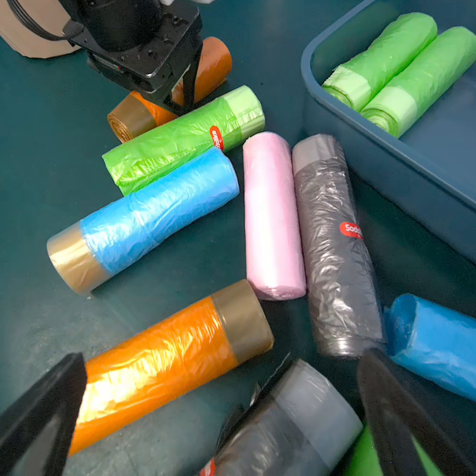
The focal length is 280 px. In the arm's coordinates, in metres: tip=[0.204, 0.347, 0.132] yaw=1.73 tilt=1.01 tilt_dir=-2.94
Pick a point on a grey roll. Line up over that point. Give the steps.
Grey roll: pixel (286, 422)
Spot straight below the gripper: (228, 388)
Gap right in the image: about 0.032 m
Gap up in the image: about -0.016 m
Image right, in the arm's axes = (cos(yaw), sin(yaw)) = (cos(1.73), sin(1.73)) = (-0.159, 0.987)
Image up, in the arm's axes = (-sin(yaw), cos(yaw)) = (-0.987, -0.159)
Move = gap right * image right + gap up * image up = 0.032 * (-0.159, 0.987) + (-0.016) * (-0.987, -0.159) = (0.011, 0.034) m
Goal = tip + move = (0.204, 0.347) + (0.011, 0.034) = (0.215, 0.381) m
Distance to move = sqrt(0.011^2 + 0.034^2) = 0.036 m
Already lined up (within 0.02 m)? 0.036 >= 0.02, so no
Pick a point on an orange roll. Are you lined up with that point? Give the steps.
Orange roll: pixel (213, 63)
Spot straight below the gripper: (228, 388)
Gap right in the image: about -0.007 m
Gap up in the image: about 0.276 m
Image right, in the arm's axes = (cos(yaw), sin(yaw)) = (cos(1.73), sin(1.73)) = (-0.159, 0.987)
Image up, in the arm's axes = (-sin(yaw), cos(yaw)) = (-0.987, -0.159)
Move = gap right * image right + gap up * image up = -0.007 * (-0.159, 0.987) + 0.276 * (-0.987, -0.159) = (-0.271, -0.051) m
Goal = tip + move = (0.204, 0.347) + (-0.271, -0.051) = (-0.067, 0.296) m
Distance to move = sqrt((-0.271)^2 + (-0.051)^2) = 0.276 m
Lined up (within 0.02 m)? 0.276 >= 0.02, so no
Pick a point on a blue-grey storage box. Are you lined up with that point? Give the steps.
Blue-grey storage box: pixel (459, 219)
Spot straight below the gripper: (228, 388)
Gap right in the image: about 0.161 m
Gap up in the image: about 0.092 m
Image right, in the arm's axes = (cos(yaw), sin(yaw)) = (cos(1.73), sin(1.73)) = (-0.159, 0.987)
Image up, in the arm's axes = (-sin(yaw), cos(yaw)) = (-0.987, -0.159)
Move = gap right * image right + gap up * image up = 0.161 * (-0.159, 0.987) + 0.092 * (-0.987, -0.159) = (-0.116, 0.144) m
Goal = tip + move = (0.204, 0.347) + (-0.116, 0.144) = (0.088, 0.491) m
Distance to move = sqrt((-0.116)^2 + 0.144^2) = 0.185 m
Lined up (within 0.02 m)? 0.185 >= 0.02, so no
